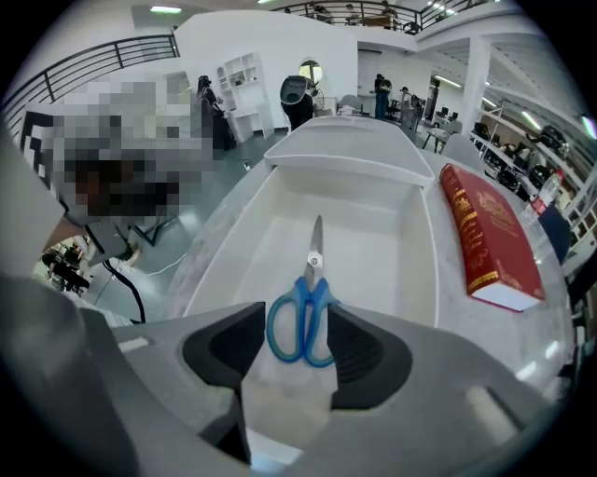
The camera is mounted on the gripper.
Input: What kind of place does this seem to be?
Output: A large indoor workspace or lab
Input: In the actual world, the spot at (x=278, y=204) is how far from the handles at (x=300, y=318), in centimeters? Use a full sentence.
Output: From the spot at (x=278, y=204) to the handles at (x=300, y=318) it is 13.9 cm.
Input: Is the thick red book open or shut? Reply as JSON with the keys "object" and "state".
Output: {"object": "red book", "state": "shut"}
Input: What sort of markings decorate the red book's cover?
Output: Gold lettering and ornamental designs
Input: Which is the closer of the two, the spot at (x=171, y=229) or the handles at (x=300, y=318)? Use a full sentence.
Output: Between the handles at (x=300, y=318) and the spot at (x=171, y=229), the nearer to the camera turns out to be the handles at (x=300, y=318).
